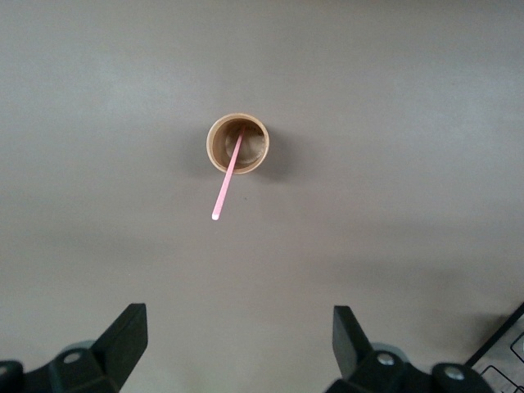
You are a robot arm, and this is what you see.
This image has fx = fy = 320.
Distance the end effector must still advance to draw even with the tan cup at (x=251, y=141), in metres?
Approx. 0.384 metres.
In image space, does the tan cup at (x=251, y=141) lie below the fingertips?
No.
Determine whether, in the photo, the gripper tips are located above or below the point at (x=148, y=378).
The gripper tips appear above the point at (x=148, y=378) in the photo.
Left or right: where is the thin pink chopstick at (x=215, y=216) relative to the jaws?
Left, I think.
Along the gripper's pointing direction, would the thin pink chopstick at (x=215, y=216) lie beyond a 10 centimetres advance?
Yes.
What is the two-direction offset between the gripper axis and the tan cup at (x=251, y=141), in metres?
Move 0.006 metres to the left and 0.111 metres up.
